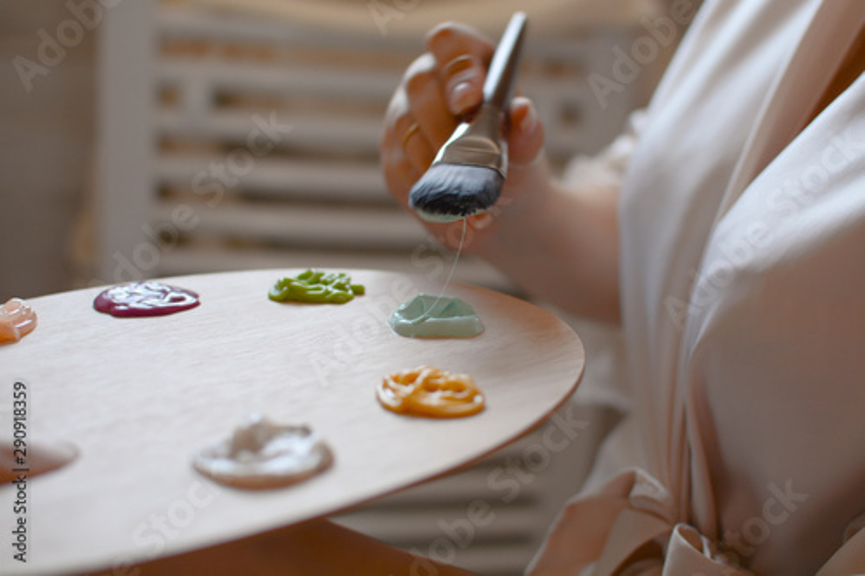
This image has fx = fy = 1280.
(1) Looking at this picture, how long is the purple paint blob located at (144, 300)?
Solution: Looks like 2.1 in.
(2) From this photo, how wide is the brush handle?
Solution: About 0.6 in.
